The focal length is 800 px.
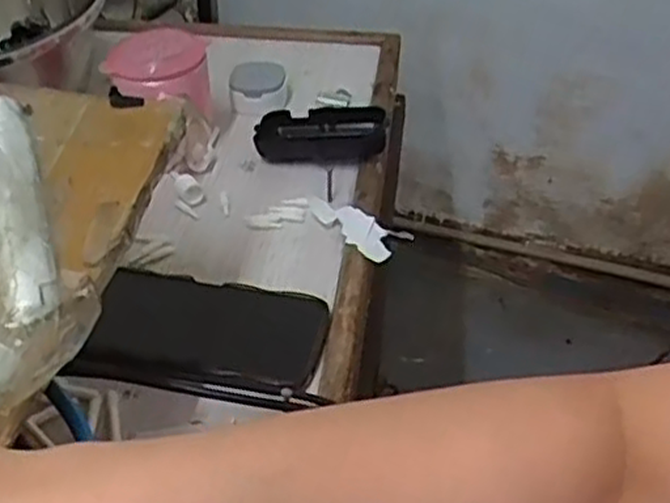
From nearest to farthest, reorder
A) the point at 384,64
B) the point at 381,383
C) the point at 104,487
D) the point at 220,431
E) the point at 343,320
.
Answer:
1. the point at 104,487
2. the point at 220,431
3. the point at 343,320
4. the point at 384,64
5. the point at 381,383

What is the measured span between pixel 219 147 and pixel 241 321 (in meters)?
0.201

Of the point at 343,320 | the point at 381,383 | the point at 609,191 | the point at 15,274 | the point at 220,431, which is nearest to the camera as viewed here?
the point at 220,431

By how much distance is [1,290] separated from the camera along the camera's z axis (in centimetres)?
35.1

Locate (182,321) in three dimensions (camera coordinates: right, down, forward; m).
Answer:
(-0.112, 0.051, 0.580)

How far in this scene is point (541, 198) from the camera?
1605mm

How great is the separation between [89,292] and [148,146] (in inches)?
4.55

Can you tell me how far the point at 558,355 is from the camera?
1576 millimetres

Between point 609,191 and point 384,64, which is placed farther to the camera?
point 609,191

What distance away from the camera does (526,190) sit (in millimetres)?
1623

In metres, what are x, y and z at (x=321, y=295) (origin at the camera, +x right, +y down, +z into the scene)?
(-0.010, 0.031, 0.561)

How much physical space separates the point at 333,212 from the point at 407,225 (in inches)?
45.48

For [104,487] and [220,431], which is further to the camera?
[220,431]

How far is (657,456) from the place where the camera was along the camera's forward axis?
27.9 cm

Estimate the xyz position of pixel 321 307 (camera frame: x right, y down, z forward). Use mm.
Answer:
(-10, 39, 552)

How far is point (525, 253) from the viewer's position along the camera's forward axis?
169.8 cm

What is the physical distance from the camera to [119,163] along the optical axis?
1.434 ft

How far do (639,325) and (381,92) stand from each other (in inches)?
42.66

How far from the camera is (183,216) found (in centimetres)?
63.6

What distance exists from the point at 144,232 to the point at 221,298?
100 millimetres

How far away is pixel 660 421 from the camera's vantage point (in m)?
0.280

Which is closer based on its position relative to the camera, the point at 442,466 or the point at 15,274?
the point at 442,466

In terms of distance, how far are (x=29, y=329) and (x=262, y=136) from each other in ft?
1.272
